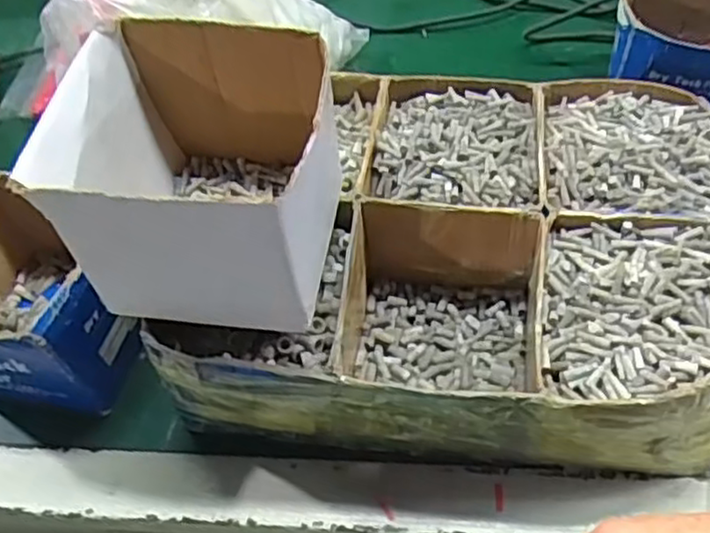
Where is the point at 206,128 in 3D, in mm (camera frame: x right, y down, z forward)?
(-99, -92, 477)

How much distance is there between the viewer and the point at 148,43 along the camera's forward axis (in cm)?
42.7

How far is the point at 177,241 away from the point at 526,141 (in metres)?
0.27

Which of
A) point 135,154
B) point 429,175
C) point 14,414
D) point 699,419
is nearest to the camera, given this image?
point 699,419

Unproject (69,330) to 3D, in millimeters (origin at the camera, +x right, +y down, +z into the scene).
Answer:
(-187, 42, 478)

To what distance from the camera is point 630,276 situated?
0.43 m

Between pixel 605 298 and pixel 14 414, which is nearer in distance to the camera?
pixel 605 298

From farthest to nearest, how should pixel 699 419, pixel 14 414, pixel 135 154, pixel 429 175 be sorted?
pixel 14 414 > pixel 429 175 > pixel 135 154 > pixel 699 419

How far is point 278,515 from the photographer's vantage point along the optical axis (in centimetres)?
47.8

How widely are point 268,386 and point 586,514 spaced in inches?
8.86

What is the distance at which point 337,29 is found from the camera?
0.73 metres

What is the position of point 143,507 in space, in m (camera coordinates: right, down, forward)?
(-0.144, 0.165, 0.492)

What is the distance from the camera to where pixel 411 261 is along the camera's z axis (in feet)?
1.73

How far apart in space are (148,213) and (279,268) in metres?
0.07

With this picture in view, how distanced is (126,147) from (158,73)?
5.2 cm

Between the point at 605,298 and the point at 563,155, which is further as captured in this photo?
the point at 563,155

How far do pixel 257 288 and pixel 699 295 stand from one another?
0.888ft

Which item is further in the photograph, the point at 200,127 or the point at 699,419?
the point at 200,127

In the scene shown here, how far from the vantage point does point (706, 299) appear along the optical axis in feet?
1.40

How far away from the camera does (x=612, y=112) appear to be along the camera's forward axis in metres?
0.52

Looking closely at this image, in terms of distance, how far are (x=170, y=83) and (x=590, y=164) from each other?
28.5 centimetres

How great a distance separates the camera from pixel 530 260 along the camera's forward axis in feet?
1.62

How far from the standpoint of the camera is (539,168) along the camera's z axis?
0.49m
